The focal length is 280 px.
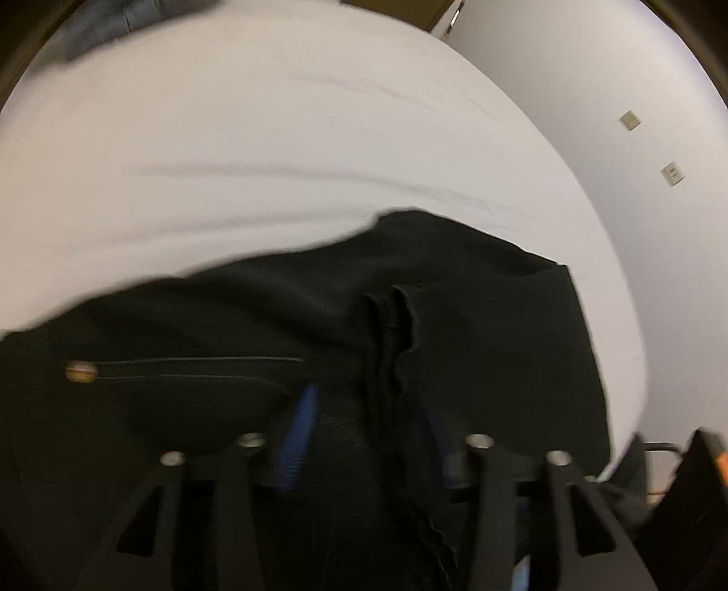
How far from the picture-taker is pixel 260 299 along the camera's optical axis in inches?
5.23

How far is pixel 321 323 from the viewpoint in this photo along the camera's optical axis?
142mm

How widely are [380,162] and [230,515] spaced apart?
25.1 centimetres

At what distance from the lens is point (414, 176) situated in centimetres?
23.0

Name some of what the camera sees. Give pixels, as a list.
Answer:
- bed (272,159)

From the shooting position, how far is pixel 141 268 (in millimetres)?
121

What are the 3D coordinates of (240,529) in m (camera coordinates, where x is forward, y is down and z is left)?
(0.045, 0.049, 0.028)

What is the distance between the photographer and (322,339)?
0.14 m

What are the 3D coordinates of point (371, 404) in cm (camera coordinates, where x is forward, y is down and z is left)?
(14.1, 4.7, -0.4)

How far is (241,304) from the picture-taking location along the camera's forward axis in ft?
0.43

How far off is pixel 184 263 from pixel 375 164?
168mm

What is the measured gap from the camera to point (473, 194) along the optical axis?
10.20 inches

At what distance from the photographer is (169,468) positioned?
0.205ft
